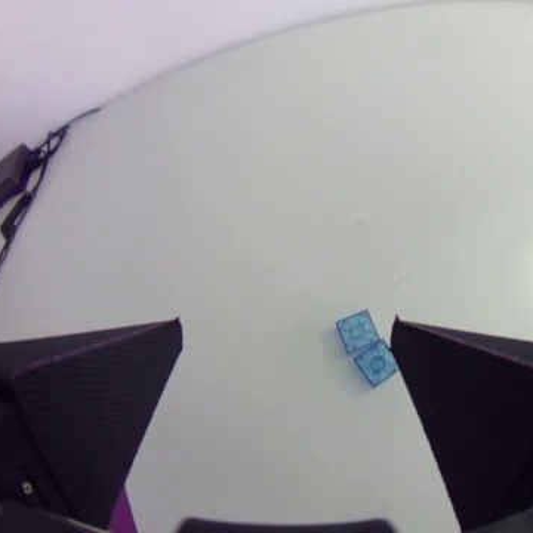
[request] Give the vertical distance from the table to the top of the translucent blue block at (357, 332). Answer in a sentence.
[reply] Its top is 0.02m up.
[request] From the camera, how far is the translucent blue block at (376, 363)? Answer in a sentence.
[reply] The camera is 0.26m from the translucent blue block at (376, 363).
